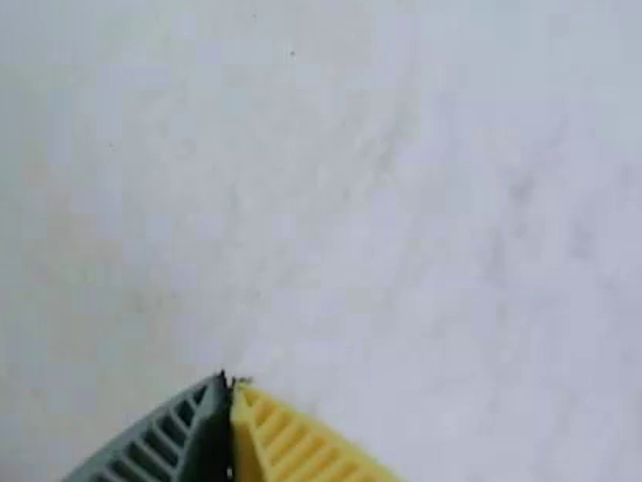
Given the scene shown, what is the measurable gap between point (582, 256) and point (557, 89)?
5.6cm

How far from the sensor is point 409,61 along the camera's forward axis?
232mm

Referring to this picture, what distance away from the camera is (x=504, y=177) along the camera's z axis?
21.7 cm

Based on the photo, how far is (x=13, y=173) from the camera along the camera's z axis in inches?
8.33

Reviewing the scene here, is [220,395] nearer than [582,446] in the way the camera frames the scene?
Yes

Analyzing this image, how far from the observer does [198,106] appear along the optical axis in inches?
8.77

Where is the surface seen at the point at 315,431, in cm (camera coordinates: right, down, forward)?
(-0.1, 3.0, 11.1)

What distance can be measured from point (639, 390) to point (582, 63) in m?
0.10

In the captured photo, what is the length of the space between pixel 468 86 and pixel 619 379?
3.88 inches

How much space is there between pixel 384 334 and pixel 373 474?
98 mm

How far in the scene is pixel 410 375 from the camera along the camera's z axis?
0.636ft

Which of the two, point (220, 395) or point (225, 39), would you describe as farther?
point (225, 39)

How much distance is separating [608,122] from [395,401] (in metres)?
0.11

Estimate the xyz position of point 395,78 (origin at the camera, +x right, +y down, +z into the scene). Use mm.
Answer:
(23, -52, 229)

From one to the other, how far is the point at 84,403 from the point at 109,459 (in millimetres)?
95

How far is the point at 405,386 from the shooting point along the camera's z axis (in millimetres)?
193

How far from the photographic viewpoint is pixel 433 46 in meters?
0.23

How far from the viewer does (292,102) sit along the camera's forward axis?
22.5 centimetres

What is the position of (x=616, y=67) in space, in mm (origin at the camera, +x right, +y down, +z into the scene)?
(94, -55, 234)

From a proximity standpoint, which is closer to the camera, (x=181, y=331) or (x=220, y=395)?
(x=220, y=395)

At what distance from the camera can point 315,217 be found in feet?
0.69
